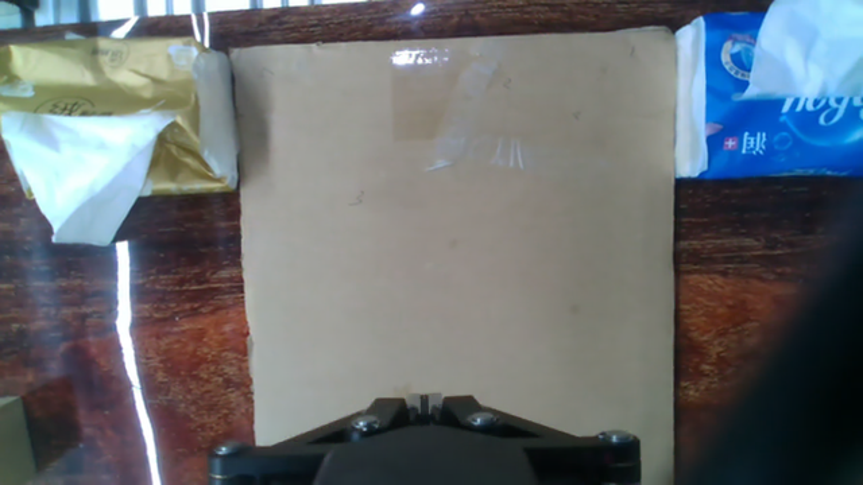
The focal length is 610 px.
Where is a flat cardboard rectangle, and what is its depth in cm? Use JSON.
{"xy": [459, 231], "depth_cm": 40.5}
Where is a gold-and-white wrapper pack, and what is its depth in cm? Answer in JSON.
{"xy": [109, 121], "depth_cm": 35.6}
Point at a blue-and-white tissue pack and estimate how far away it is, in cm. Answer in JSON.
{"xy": [769, 93], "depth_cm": 35.0}
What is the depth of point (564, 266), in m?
0.405
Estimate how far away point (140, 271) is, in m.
0.422
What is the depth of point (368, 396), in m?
0.418
